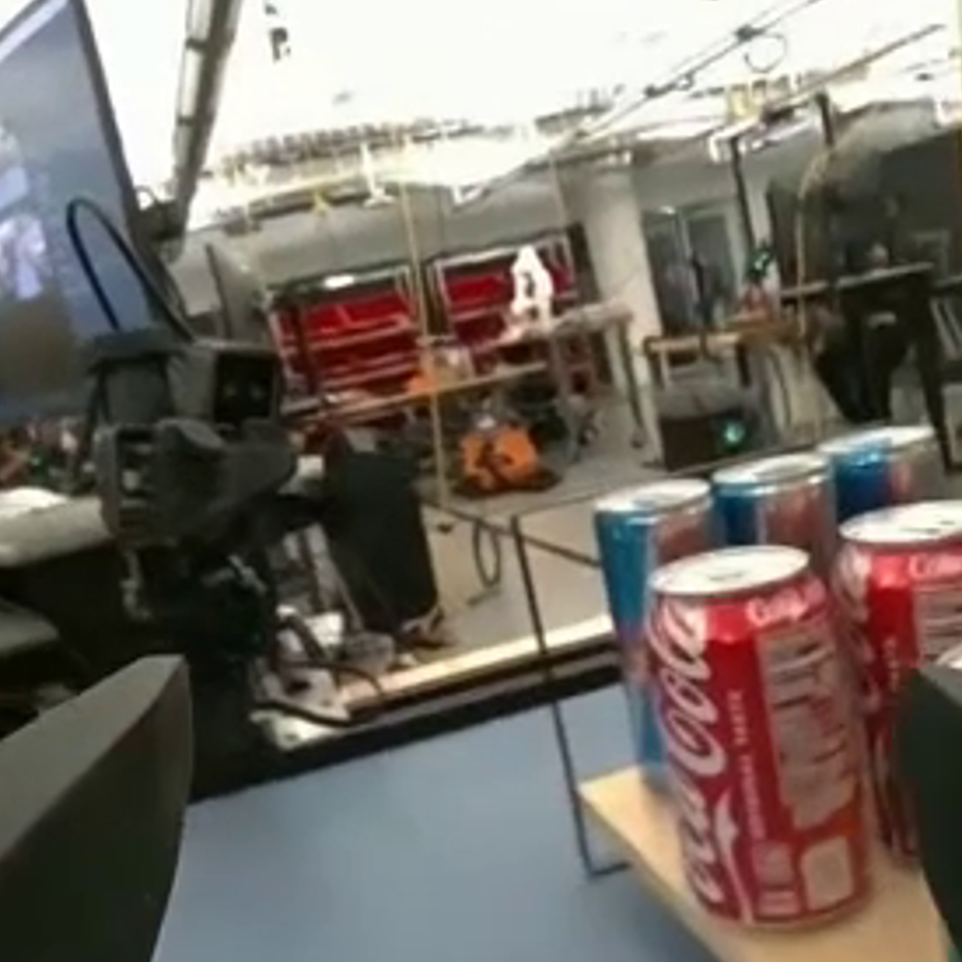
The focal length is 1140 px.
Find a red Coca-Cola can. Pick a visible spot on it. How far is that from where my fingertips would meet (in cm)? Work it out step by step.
Where the fingertips would meet: pixel (568, 713), depth ≈ 10.9 cm
Red Coca-Cola can: pixel (743, 638), depth ≈ 37.0 cm
Ahead = object depth − fingertip depth = 37.0 − 10.9 = 26.1 cm
Right of the fingertips ≈ 8.2 cm
Down from the fingertips ≈ 2.0 cm
Straight-line distance = √(ahead² + right² + down²) = √(26.1² + 8.2² + 2.0²) = 27.4 cm
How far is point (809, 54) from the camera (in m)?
5.046
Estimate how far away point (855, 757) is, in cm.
39.2
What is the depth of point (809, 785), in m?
0.377
